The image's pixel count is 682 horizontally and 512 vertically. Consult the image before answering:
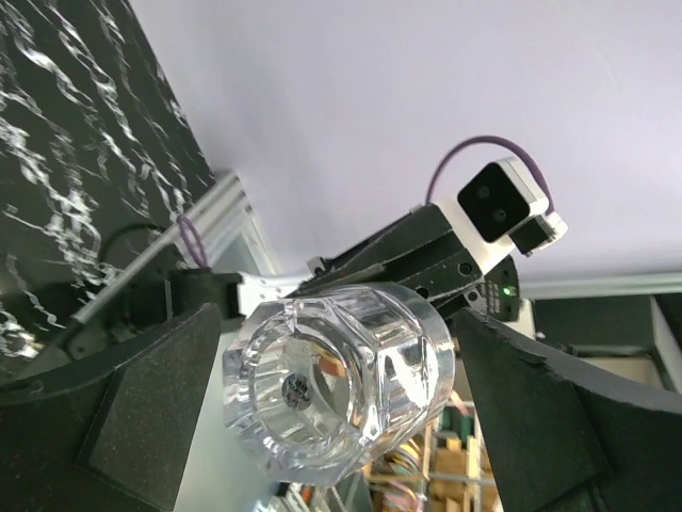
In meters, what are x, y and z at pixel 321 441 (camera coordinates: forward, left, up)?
(0.138, 0.007, -0.060)

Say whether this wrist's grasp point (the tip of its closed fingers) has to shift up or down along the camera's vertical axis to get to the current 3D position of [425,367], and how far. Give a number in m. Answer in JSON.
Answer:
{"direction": "down", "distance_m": 0.024}

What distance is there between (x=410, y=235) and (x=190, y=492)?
0.521m

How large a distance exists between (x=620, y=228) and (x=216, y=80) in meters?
0.667

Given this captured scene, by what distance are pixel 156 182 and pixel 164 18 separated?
0.244 m

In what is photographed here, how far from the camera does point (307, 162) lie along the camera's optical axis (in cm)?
69.7

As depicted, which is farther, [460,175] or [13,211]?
[460,175]

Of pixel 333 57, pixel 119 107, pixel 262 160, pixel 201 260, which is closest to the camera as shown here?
pixel 119 107

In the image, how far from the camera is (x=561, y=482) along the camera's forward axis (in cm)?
8.0

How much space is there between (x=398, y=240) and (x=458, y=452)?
346.4 centimetres

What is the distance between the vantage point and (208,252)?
2.137ft

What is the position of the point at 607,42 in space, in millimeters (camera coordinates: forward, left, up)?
(503, -325, 266)

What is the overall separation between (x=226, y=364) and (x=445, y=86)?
538 mm

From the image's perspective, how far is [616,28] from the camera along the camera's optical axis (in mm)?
493

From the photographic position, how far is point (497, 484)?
112mm

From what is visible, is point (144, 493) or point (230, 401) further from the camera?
point (230, 401)

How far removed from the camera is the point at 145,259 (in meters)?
0.534

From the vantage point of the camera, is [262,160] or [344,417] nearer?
[344,417]

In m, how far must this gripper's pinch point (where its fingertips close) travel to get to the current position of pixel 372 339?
0.015

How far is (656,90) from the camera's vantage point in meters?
0.521

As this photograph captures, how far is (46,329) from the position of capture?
41.2 cm

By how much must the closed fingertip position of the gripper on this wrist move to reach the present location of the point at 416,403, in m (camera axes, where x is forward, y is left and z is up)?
(0.009, -0.030, -0.036)

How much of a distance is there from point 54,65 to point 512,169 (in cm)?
48.4

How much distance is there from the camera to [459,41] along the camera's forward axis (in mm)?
537

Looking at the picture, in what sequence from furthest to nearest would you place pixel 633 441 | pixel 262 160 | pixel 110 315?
pixel 262 160 → pixel 110 315 → pixel 633 441

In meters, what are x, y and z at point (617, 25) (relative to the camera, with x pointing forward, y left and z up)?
(0.491, -0.328, 0.280)

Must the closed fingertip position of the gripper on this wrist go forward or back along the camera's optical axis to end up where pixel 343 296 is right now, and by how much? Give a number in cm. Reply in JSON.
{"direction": "forward", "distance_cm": 2.7}
